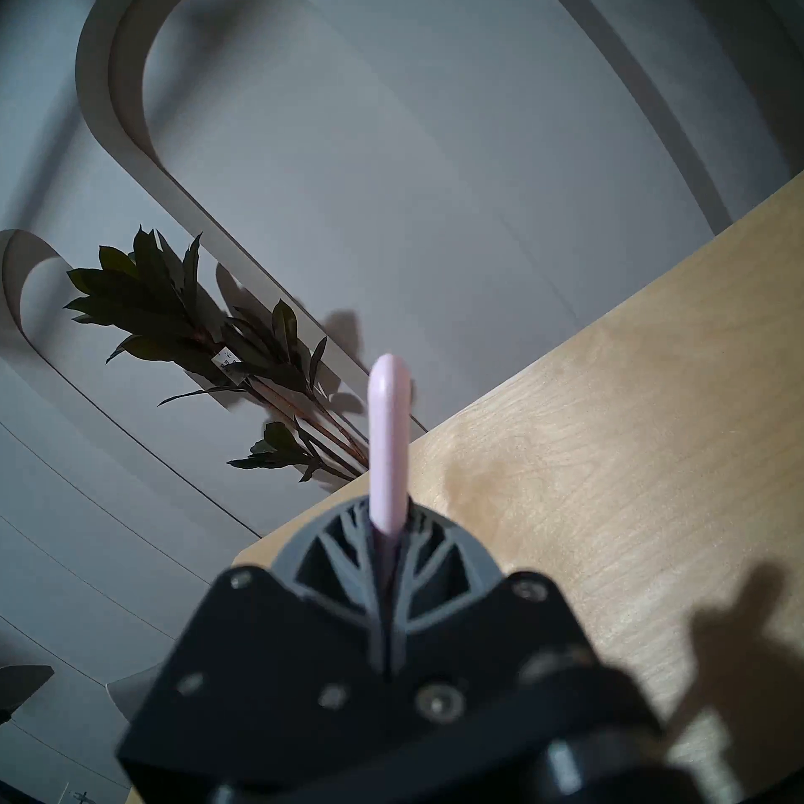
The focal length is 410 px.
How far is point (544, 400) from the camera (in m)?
0.365
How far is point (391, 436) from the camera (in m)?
0.097
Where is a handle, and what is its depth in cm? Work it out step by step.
Pixel: (386, 437)
Edges: (386, 535), (390, 354)
Span in the image = sqrt((390 - 386)^2 + (535 - 354)^2) = 181 px
Real span ≈ 4.5 cm
Distance from the camera = focal length * real span / span in the image = 410 * 4.5 / 181 = 10.2 cm
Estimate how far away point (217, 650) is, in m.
0.062
